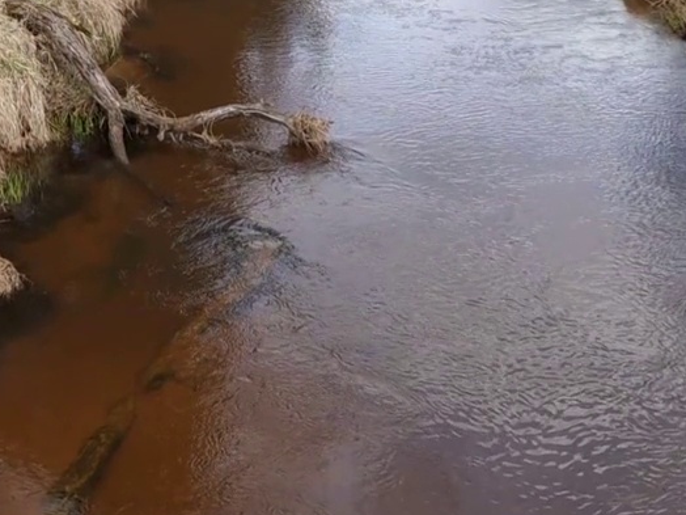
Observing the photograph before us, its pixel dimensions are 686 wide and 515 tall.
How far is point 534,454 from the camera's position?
240 inches

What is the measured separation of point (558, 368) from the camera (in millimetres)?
6775

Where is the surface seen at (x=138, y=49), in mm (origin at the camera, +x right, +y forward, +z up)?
(-2223, 12149, 2268)

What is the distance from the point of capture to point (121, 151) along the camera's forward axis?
9.51 metres

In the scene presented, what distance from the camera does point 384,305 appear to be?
7.41m

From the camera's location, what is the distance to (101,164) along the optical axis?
31.3 feet

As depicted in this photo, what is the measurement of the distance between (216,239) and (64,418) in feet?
7.54

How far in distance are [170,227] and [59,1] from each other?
415 cm

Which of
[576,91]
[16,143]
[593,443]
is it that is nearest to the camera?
[593,443]

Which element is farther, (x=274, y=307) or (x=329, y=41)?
(x=329, y=41)

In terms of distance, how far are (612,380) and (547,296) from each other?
0.99m

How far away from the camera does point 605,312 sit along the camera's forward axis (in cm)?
732

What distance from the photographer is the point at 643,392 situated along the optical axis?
21.5 feet

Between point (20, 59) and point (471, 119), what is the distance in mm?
4079

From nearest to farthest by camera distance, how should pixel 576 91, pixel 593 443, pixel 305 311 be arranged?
pixel 593 443 → pixel 305 311 → pixel 576 91

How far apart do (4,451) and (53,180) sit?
3578 mm

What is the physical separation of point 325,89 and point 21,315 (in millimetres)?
4715

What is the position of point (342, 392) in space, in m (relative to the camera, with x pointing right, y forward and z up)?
(0.00, 6.58, -0.81)

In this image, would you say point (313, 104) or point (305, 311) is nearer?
point (305, 311)

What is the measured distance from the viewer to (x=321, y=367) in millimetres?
6795

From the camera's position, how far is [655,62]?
39.0 feet

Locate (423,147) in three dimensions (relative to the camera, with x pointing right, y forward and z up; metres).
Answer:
(0.72, 9.81, 0.98)
